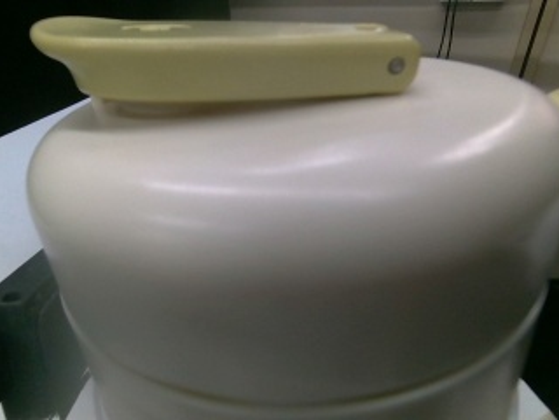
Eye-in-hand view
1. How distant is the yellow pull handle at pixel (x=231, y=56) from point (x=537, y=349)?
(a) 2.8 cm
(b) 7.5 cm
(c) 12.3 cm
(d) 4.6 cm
(b) 7.5 cm
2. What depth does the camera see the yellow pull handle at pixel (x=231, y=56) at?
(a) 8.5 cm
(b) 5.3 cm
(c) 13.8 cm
(b) 5.3 cm
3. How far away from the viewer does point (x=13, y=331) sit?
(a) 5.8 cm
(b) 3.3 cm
(a) 5.8 cm
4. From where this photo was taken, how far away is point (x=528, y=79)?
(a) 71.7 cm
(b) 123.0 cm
(b) 123.0 cm
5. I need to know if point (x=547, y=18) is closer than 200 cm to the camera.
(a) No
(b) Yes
(b) Yes
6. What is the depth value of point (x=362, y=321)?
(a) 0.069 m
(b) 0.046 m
(b) 0.046 m
